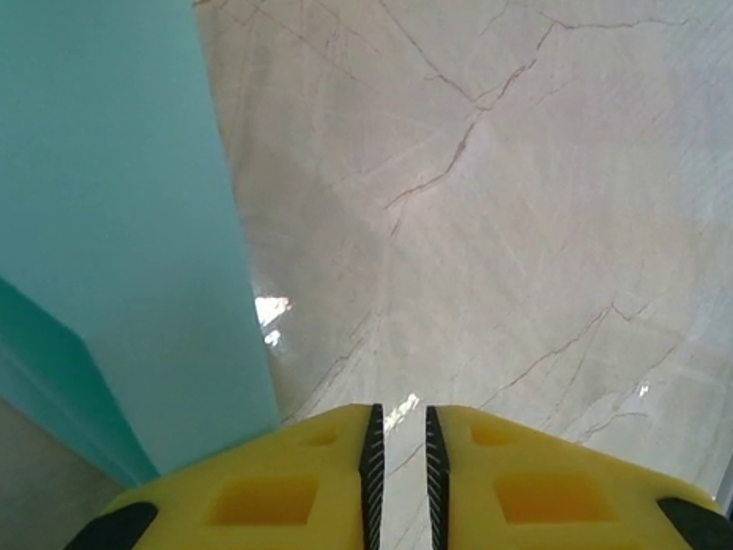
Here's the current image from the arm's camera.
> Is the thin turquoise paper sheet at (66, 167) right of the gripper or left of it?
Left.
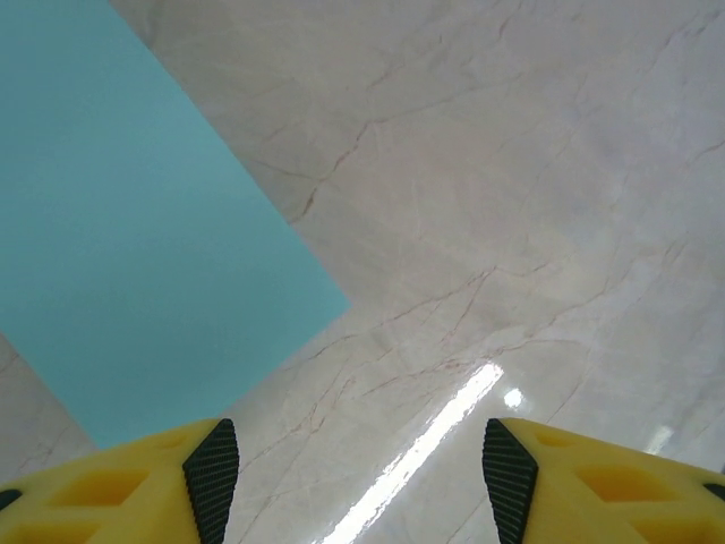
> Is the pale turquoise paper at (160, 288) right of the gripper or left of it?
Left.
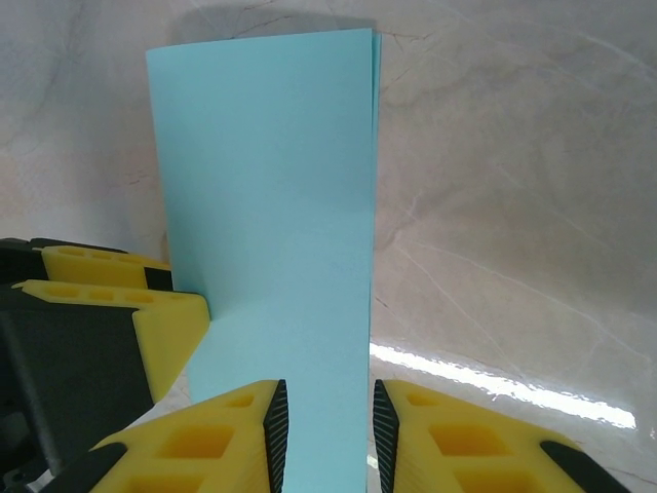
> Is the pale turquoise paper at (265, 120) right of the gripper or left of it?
Left.
